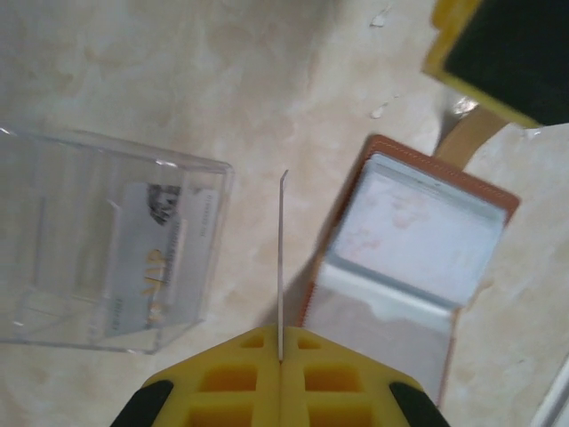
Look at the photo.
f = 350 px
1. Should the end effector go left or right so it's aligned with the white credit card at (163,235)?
Left.
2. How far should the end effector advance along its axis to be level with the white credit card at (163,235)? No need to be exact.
10 centimetres along the approach axis.
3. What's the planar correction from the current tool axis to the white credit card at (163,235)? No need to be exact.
It's 6 centimetres left and 2 centimetres down in the gripper's frame.
